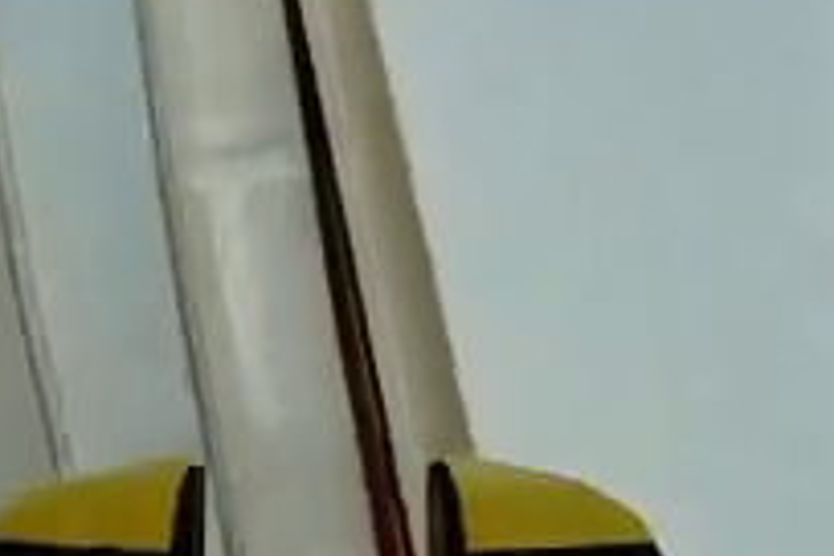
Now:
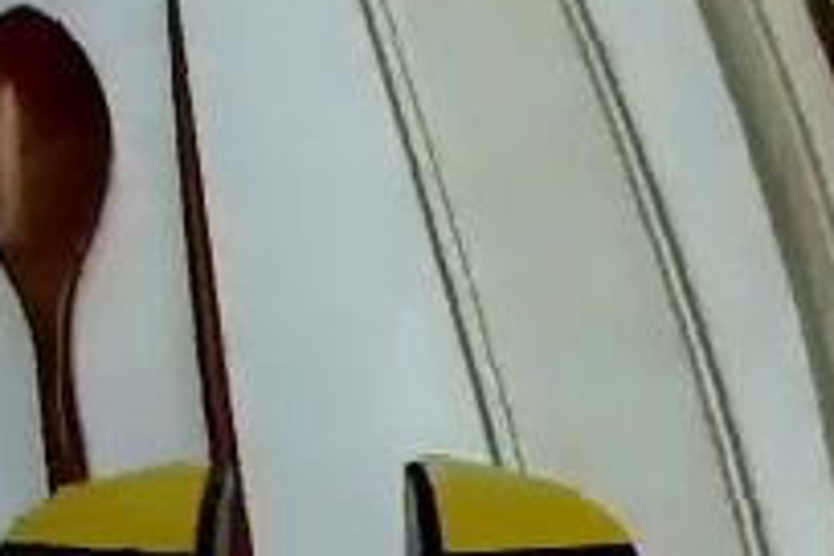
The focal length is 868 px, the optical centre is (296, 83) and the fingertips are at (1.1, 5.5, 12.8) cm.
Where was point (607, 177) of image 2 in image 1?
[9, 368]
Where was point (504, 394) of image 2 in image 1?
out of view
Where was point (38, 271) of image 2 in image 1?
out of view
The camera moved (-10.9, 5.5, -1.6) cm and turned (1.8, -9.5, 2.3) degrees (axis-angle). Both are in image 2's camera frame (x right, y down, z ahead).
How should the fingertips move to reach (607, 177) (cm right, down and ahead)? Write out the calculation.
In image 1: (9, 368)
Lens distortion: too large to triangulate
Depth ≈ 20.1 cm
Right of the camera ≈ 7.6 cm
Down from the camera ≈ 2.3 cm
From the fingertips = (right, down, depth) - fingertips = (7.6, 2.3, 20.1) - (1.1, 5.5, 12.8) = (6.5, -3.2, 7.3) cm
Is that point where the fingertips would close? no
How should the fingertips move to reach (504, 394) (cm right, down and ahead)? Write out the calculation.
In image 1: out of view, so can't triangulate
Depth ≈ 18.1 cm
Right of the camera ≈ 4.7 cm
Down from the camera ≈ 6.9 cm
From the fingertips = (right, down, depth) - fingertips = (4.7, 6.9, 18.1) - (1.1, 5.5, 12.8) = (3.6, 1.4, 5.3) cm
Is that point where the fingertips would close? no
